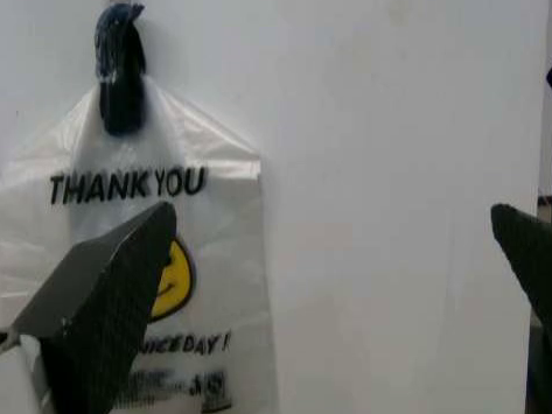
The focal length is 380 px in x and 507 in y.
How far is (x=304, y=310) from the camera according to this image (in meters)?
0.479

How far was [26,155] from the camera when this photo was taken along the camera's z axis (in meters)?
0.432

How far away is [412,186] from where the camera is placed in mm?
463

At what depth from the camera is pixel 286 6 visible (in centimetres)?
42.9

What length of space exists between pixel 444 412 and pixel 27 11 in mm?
631

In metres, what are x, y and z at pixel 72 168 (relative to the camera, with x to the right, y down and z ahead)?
(-0.220, -0.031, 0.420)

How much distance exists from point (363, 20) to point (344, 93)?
6.6 centimetres

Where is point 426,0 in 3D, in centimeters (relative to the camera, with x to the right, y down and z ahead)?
(17.7, -18.2, 43.4)

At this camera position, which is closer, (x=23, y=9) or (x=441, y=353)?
(x=23, y=9)

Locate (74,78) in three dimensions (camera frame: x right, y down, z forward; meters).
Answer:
(-0.225, -0.108, 0.431)

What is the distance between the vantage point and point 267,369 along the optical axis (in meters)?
0.477

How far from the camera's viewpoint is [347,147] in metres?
0.453

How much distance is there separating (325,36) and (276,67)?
0.205 ft

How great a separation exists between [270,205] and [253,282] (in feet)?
0.237

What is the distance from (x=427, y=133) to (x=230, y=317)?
292mm

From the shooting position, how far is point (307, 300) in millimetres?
477

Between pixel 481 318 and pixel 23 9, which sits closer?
pixel 23 9

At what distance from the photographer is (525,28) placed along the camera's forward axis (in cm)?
44.2

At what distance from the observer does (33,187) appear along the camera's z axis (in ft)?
1.385

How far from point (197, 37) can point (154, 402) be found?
0.330 metres
